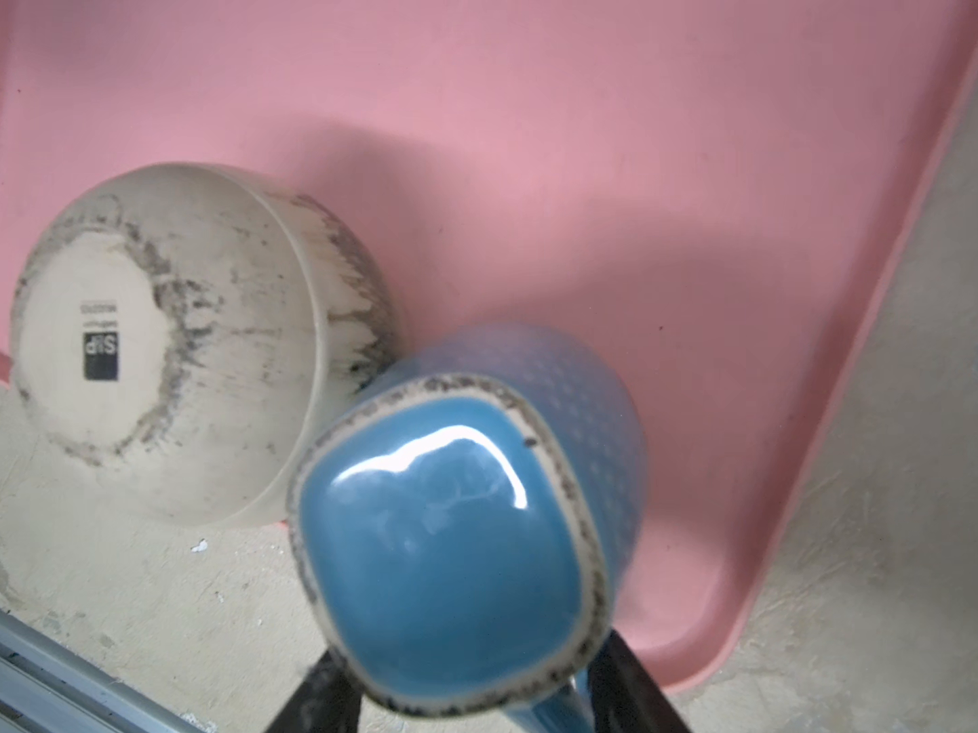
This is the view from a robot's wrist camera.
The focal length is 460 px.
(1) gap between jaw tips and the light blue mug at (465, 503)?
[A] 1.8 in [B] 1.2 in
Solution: A
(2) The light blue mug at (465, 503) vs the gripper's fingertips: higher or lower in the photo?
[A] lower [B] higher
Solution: B
